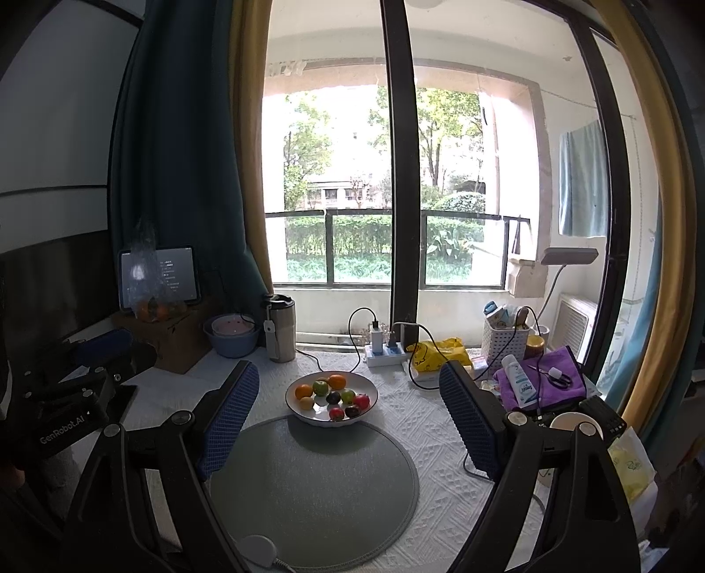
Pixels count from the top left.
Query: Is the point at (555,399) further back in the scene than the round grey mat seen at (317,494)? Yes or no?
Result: yes
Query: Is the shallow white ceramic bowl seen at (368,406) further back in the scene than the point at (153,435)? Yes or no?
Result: yes
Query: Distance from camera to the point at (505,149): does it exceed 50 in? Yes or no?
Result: yes
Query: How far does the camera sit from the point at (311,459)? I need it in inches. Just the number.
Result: 14.2
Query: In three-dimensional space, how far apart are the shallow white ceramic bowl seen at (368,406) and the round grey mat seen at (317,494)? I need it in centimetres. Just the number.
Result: 20.5
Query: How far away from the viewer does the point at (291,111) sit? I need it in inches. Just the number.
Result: 70.6
